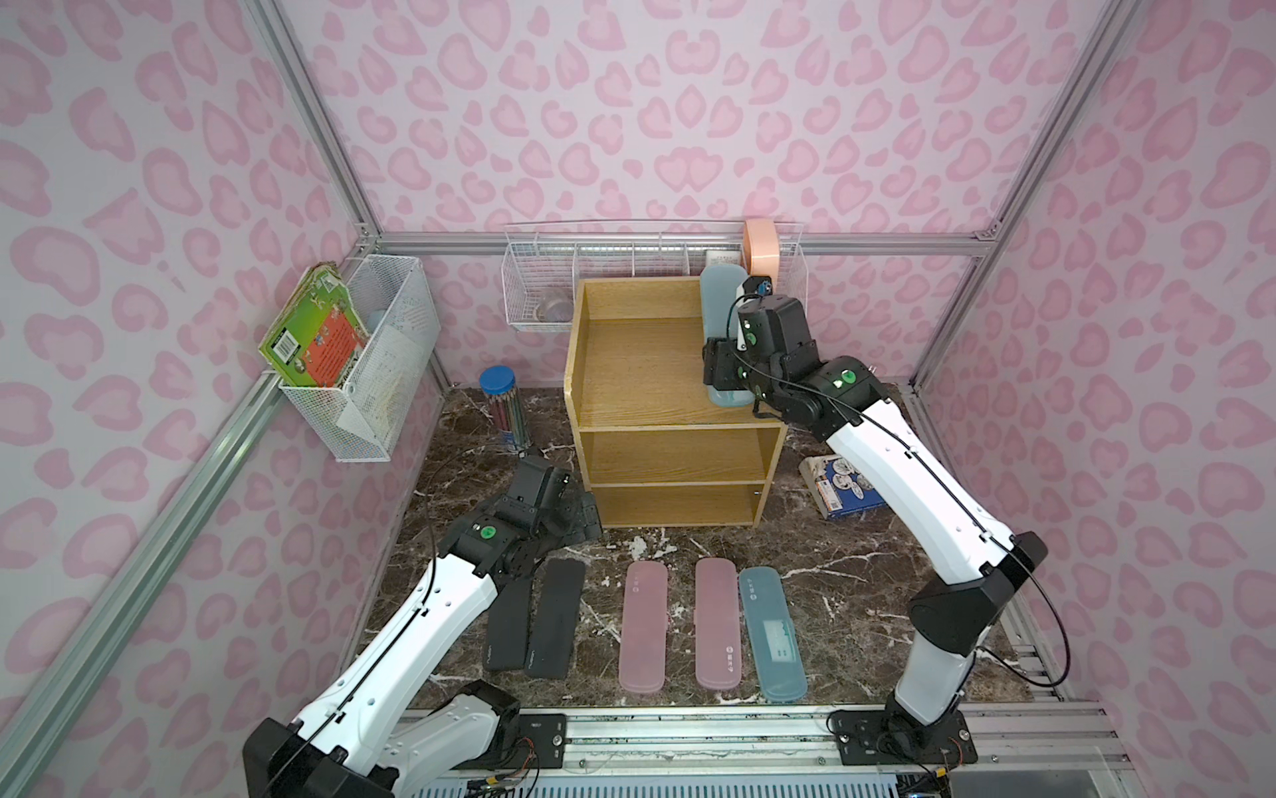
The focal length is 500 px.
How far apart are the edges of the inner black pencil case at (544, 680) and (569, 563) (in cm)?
19.9
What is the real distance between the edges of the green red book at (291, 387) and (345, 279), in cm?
18.8
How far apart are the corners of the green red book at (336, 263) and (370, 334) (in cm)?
13.0
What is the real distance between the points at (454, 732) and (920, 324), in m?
1.176
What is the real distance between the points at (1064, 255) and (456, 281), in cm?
113.8
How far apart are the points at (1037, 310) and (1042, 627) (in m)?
0.574
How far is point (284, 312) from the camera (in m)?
0.673
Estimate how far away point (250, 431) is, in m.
0.656
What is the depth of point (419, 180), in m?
0.896
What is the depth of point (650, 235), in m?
0.963
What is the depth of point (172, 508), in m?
0.564
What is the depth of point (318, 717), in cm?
40.0
